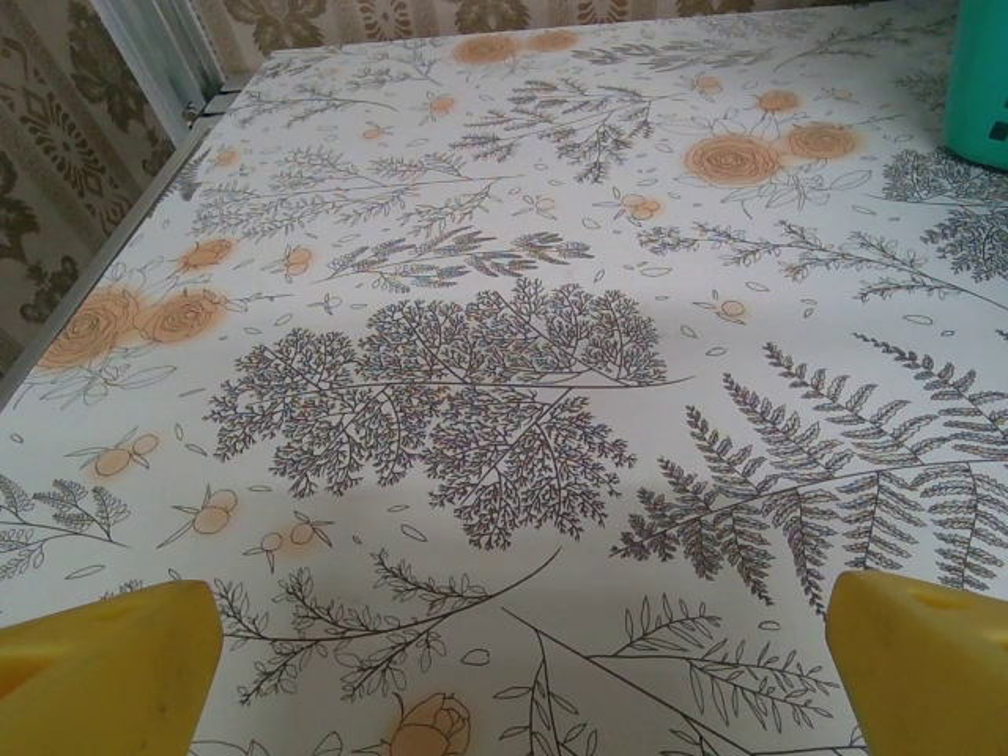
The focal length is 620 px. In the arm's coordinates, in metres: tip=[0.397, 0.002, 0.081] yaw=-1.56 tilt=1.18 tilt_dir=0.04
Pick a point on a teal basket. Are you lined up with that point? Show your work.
Teal basket: at (978, 87)
Where the gripper would land if lowered vertically: (548, 711)
Offset right in the image ≈ 0.176 m
Offset up in the image ≈ 0.197 m
Image right, in the arm's axes = (cos(yaw), sin(yaw)) = (cos(-1.56), sin(-1.56)) = (0.011, -1.000)
Image up, in the arm's axes = (-sin(yaw), cos(yaw)) = (1.000, 0.011)
Move = offset right × image right + offset up × image up = 0.176 × (0.011, -1.000) + 0.197 × (1.000, 0.011) = (0.199, -0.174) m
Goal = tip + move = (0.397, 0.002) + (0.199, -0.174) = (0.596, -0.172) m
Length of the move = √(0.199² + (-0.174)²) = 0.264 m
Lined up (within 0.02 m)? 0.264 ≥ 0.02, so no
